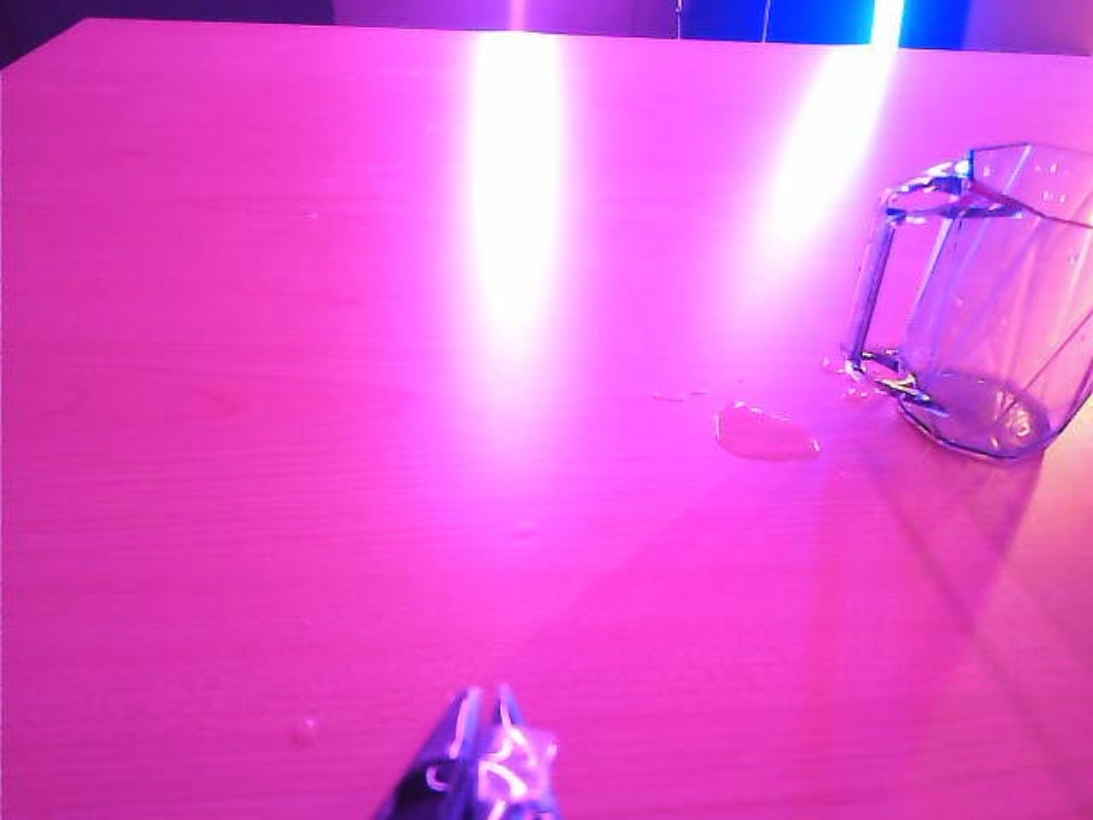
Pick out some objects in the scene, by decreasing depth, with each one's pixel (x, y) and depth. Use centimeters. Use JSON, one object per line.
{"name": "water puddle", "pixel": [834, 366], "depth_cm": 35.8}
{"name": "water puddle", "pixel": [854, 393], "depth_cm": 34.3}
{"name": "water puddle", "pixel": [745, 431], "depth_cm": 31.9}
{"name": "clear plastic pitcher", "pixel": [994, 359], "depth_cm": 28.5}

